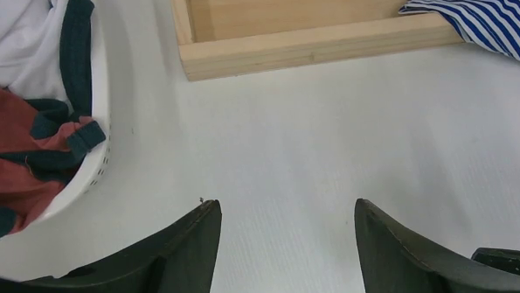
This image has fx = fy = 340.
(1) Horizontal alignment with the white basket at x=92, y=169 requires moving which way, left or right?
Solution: Left.
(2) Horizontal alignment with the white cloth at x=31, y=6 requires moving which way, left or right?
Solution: Left.
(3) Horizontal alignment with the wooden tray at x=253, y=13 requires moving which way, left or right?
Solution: Left.
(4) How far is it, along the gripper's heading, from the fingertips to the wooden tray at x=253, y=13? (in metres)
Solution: Roughly 0.285 metres.
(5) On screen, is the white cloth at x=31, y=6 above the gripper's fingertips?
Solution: Yes.
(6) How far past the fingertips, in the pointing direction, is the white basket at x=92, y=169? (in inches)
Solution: Roughly 3.0 inches.
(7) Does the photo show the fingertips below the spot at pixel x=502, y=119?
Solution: Yes.
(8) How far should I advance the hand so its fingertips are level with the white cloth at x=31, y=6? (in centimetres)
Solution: Roughly 14.2 centimetres.
